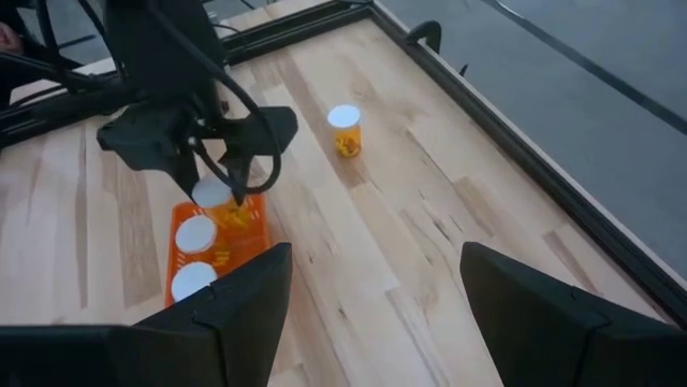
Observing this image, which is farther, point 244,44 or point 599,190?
point 599,190

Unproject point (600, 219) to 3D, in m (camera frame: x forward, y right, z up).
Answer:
(0.401, 0.298, -0.028)

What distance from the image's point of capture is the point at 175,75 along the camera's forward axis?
0.230m

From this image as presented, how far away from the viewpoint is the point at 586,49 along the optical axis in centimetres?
192.5

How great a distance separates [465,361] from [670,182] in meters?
1.639

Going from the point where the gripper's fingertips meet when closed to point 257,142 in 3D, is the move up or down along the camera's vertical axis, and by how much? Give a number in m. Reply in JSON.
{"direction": "up", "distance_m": 0.065}

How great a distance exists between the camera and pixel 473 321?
0.368 meters

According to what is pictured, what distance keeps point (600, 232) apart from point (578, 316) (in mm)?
423

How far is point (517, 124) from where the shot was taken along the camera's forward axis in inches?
65.85

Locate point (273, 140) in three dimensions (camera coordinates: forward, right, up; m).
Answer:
(0.301, -0.061, 0.048)

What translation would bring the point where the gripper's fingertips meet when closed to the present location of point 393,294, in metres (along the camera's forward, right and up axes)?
(0.285, 0.045, -0.093)

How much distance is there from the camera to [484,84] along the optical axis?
185.5 cm

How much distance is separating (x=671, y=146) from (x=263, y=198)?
74.72 inches

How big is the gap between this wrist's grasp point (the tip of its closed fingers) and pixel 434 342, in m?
0.298

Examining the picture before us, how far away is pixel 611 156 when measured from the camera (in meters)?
1.519

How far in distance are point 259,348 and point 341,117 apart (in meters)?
0.412

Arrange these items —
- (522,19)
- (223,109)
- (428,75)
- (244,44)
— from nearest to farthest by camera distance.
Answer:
1. (223,109)
2. (428,75)
3. (244,44)
4. (522,19)

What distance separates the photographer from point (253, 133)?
30.5 centimetres

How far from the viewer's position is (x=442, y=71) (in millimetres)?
583

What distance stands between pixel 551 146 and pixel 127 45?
1752mm

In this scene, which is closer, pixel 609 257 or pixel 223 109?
pixel 223 109

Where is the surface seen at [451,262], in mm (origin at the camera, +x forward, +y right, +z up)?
(407, 126, -79)

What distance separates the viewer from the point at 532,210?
1.426ft

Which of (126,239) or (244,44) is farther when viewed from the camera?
(244,44)

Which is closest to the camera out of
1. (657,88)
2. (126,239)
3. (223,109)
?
(223,109)

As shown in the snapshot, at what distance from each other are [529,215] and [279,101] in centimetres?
42.5

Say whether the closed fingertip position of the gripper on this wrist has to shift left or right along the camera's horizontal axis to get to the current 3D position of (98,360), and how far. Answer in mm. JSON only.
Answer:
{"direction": "left", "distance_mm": 36}
